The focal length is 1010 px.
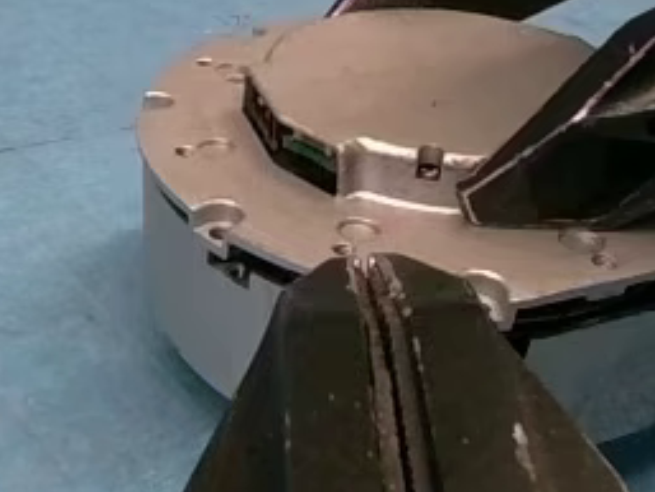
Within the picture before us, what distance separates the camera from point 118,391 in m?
0.16

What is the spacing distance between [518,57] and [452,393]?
0.322 ft

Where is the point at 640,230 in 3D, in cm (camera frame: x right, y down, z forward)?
(4.1, -0.2, 13.4)

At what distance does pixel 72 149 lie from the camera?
214 mm

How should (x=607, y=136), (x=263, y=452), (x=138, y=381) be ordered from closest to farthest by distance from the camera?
(x=263, y=452)
(x=607, y=136)
(x=138, y=381)

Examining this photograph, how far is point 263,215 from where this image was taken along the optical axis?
13.3cm

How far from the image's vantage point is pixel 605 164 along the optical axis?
0.13 metres

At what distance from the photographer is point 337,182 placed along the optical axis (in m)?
0.14

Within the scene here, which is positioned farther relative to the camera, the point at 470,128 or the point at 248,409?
the point at 470,128

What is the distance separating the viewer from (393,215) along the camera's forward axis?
0.13m

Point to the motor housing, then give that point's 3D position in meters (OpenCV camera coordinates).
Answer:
[225, 304], at (-0.014, 0.008, 0.137)

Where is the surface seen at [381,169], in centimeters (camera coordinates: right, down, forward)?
(0.7, -1.0, 13.6)

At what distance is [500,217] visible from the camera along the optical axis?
13.1cm

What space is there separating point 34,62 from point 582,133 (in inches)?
6.37

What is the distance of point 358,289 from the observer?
0.296 ft

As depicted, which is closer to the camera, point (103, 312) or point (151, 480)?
point (151, 480)

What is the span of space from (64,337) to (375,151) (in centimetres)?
6.5

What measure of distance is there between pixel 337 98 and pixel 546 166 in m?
0.04
